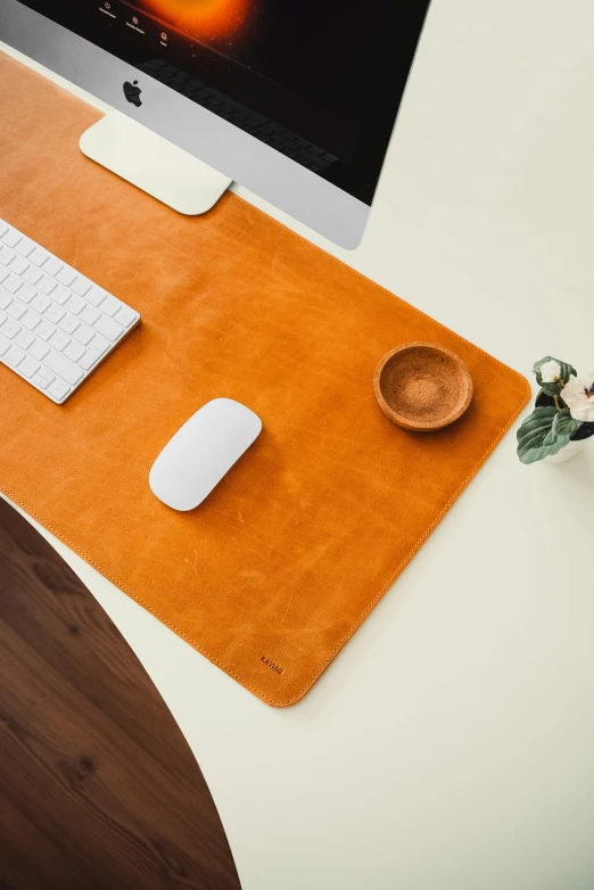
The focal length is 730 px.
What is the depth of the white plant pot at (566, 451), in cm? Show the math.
Edge pixels: (549, 464), (587, 439)
Physical size ≈ 4.9 cm
Size in the image = √((587 - 549)² + (464 - 439)²) = 45 px
Distance from the camera = focal length × physical size / size in the image = 730 × 4.9 / 45 = 79.5 cm
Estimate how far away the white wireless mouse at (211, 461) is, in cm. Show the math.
Edge pixels: (243, 405), (161, 502)
Physical size ≈ 13.2 cm
Size in the image = √((243 - 161)² + (502 - 405)²) = 127 px
Distance from the camera = focal length × physical size / size in the image = 730 × 13.2 / 127 = 75.9 cm
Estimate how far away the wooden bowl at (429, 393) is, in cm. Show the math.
Edge pixels: (373, 387), (473, 387)
Physical size ≈ 11.1 cm
Size in the image = 473 - 373 = 100 px
Distance from the camera = focal length × physical size / size in the image = 730 × 11.1 / 100 = 81.0 cm
